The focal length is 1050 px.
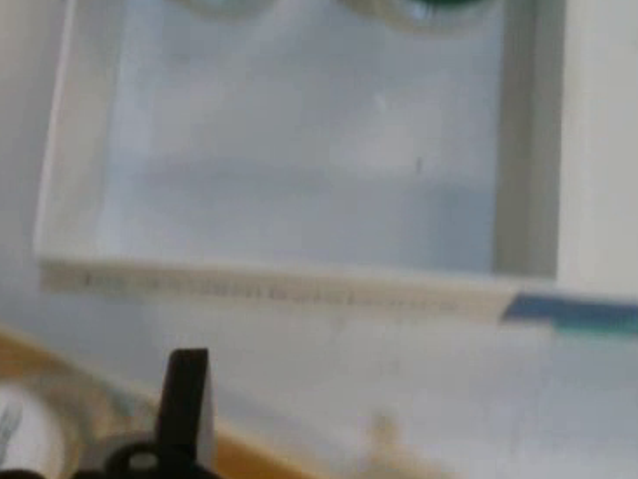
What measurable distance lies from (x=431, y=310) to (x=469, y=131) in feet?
0.277

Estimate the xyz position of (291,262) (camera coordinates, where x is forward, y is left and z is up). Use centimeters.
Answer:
(46.0, 1.2, -1.0)

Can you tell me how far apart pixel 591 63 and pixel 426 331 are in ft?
0.420

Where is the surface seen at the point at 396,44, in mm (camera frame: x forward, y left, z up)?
(483, -35, 90)

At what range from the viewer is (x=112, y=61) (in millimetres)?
473

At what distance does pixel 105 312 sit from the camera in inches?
18.05

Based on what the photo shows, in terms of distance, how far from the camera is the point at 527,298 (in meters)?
0.407

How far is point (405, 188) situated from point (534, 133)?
5.9 cm

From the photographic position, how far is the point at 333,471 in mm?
439

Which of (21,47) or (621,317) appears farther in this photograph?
(21,47)

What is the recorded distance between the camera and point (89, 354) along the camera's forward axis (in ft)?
1.490

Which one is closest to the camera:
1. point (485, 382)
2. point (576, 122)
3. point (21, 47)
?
point (576, 122)

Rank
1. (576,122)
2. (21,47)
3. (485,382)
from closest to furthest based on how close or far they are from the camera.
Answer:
(576,122)
(485,382)
(21,47)

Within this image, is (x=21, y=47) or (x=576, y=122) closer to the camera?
(x=576, y=122)

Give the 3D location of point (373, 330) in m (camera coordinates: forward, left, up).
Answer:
(0.452, -0.023, -0.038)

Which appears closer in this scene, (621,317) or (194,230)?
(621,317)

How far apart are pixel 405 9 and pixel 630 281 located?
155 mm

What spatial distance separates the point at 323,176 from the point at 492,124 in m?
0.078

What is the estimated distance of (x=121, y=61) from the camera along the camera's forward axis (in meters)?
0.486

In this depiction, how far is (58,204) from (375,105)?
0.152 meters

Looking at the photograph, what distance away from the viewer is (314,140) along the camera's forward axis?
47.3 cm

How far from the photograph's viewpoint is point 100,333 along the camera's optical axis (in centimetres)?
45.6

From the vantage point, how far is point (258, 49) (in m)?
0.485
